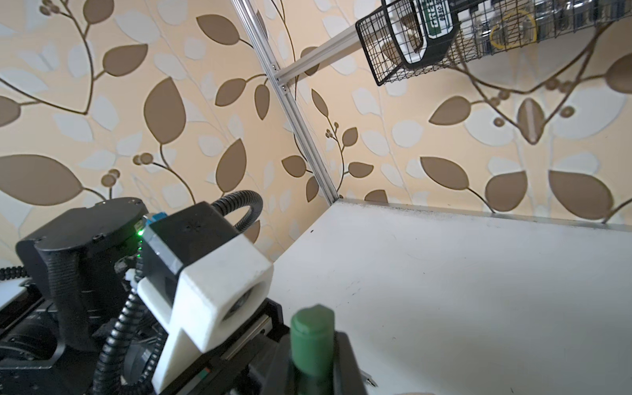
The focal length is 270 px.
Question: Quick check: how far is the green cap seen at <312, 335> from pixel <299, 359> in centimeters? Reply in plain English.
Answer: The green cap seen at <312, 335> and pixel <299, 359> are 0.8 centimetres apart.

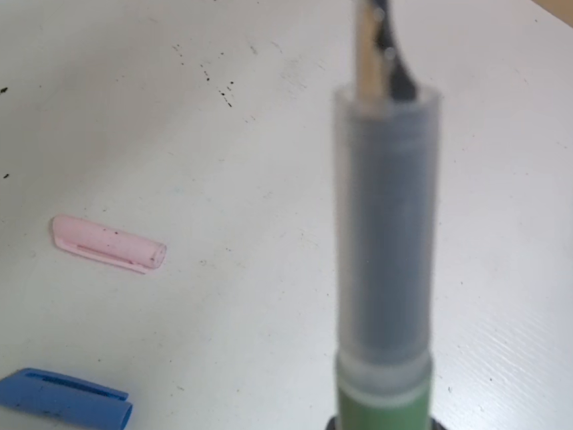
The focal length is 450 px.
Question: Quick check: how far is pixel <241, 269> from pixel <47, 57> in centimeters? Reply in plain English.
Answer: Pixel <241, 269> and pixel <47, 57> are 19.1 centimetres apart.

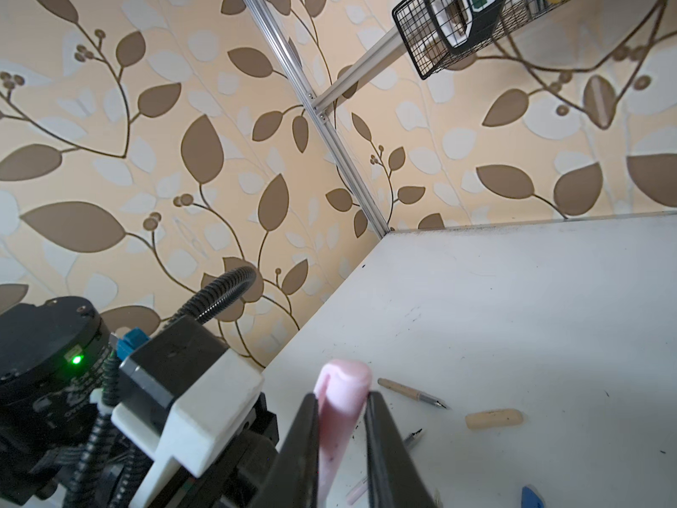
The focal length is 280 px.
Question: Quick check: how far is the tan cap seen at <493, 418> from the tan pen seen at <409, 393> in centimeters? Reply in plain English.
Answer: The tan cap seen at <493, 418> and the tan pen seen at <409, 393> are 11.6 centimetres apart.

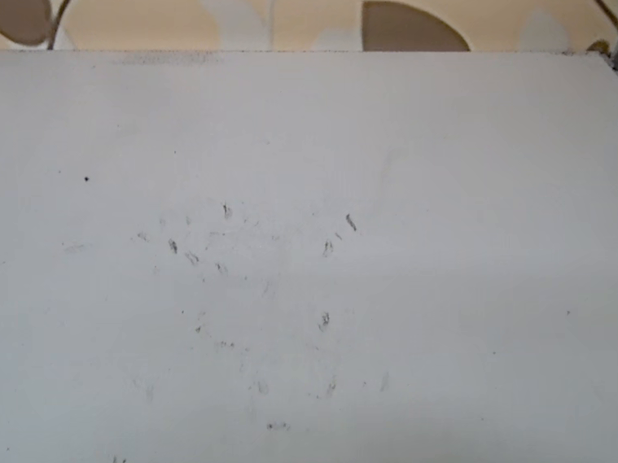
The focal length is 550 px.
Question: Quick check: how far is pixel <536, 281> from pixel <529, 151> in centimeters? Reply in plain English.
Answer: Pixel <536, 281> and pixel <529, 151> are 11.1 centimetres apart.

